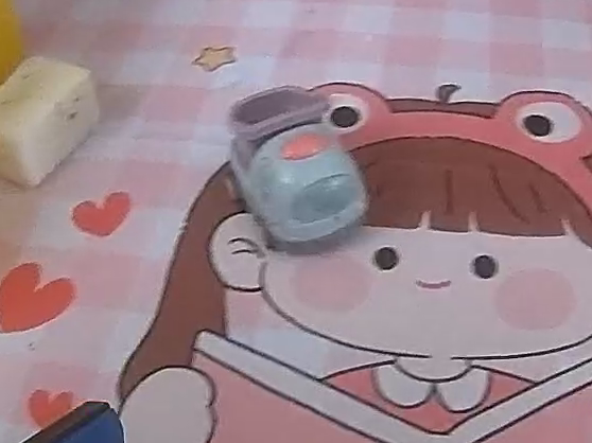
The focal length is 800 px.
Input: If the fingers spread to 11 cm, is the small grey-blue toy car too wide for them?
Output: No.
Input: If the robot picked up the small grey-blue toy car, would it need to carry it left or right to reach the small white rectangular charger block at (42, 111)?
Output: Left.
